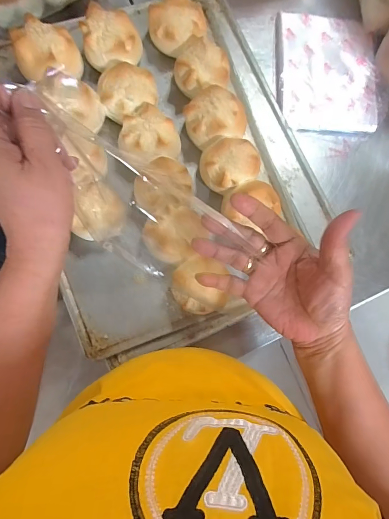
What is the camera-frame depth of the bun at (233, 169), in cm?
46.7
